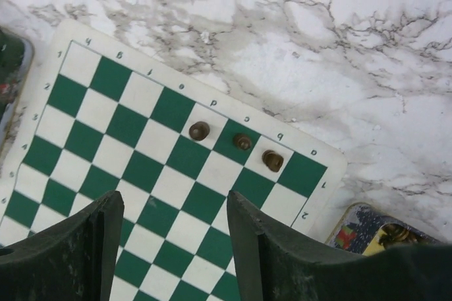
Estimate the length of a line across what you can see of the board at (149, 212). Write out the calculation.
Actual span ~ 27.0 cm
Edges: (110, 298), (207, 86)
Span in the image = sqrt((207 - 110)**2 + (298 - 86)**2) = 233 px
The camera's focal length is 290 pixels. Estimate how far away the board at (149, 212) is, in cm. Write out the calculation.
Distance from the camera = focal length * actual span / span in the image = 290 * 27.0 / 233 = 33.6 cm
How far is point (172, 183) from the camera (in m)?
0.31
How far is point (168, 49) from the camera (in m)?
0.29
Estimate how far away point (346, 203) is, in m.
0.29
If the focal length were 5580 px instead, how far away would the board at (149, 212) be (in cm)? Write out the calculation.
Distance from the camera = focal length * actual span / span in the image = 5580 * 27.0 / 233 = 646.6 cm
